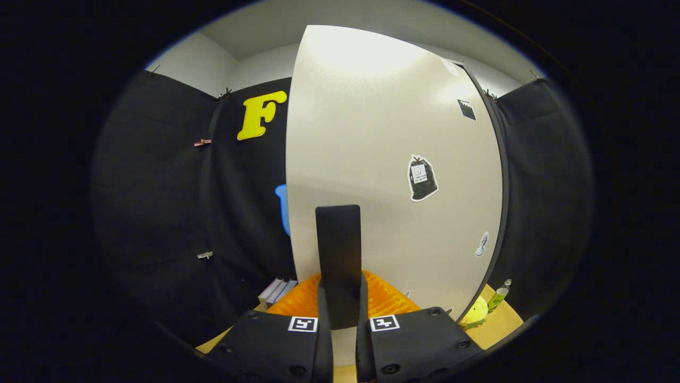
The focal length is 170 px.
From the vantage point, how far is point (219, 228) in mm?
693

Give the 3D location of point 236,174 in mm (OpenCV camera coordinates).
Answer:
(-529, -133, 727)

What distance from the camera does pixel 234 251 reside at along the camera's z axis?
716 mm

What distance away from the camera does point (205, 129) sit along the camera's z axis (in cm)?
67.4

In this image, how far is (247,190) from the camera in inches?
28.80

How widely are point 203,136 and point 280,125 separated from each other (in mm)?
492

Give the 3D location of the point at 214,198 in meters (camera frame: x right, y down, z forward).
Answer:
(-0.646, 0.001, 0.692)

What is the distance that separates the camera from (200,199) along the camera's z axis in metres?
0.669

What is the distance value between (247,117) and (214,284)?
101.8 cm

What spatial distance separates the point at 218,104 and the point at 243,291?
1271 mm

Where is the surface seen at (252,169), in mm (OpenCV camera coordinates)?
(-433, -153, 728)

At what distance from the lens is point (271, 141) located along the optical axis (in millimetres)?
718

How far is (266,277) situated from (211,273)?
0.317 metres

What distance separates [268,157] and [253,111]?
1.065 feet

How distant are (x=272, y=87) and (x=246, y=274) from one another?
1.153 meters

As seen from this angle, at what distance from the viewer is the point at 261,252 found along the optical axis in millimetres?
734

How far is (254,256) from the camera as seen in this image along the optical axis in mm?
737

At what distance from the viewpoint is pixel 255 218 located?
2.390 feet
